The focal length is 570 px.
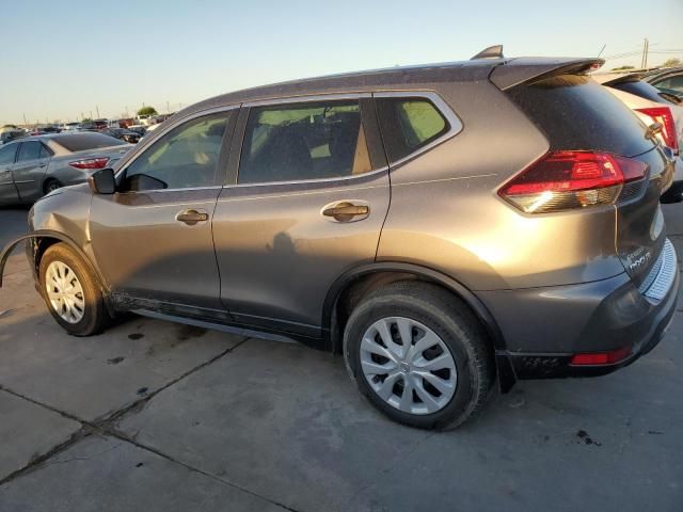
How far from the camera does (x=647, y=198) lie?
8.23 feet

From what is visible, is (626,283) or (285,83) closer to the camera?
(626,283)

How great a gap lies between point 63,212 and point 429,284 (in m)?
2.81

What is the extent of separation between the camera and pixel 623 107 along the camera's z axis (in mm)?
2902

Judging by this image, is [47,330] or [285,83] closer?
[285,83]

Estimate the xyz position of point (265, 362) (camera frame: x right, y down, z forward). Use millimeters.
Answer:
(-499, 695, 3701)

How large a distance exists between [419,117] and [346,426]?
1.59 metres

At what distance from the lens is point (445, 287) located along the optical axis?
2.57 meters

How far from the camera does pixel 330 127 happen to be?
116 inches

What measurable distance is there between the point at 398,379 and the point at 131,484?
4.37ft

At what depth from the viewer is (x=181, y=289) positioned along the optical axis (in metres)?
3.55

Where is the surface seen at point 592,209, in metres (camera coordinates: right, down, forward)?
(1.01, -0.19, 2.26)

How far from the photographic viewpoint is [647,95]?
5793 millimetres

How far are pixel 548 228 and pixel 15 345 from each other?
3.93 metres

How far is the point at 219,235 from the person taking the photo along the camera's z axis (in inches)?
126

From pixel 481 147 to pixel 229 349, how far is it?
2322 mm

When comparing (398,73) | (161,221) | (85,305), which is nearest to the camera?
(398,73)

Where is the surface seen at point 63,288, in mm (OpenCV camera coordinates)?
(-2089, 245, 4250)

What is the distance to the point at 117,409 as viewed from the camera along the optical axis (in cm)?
324

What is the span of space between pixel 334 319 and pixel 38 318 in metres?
3.14

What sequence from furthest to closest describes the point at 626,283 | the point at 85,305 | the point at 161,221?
the point at 85,305, the point at 161,221, the point at 626,283

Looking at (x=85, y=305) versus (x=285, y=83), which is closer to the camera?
(x=285, y=83)

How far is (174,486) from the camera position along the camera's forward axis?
2.55 meters
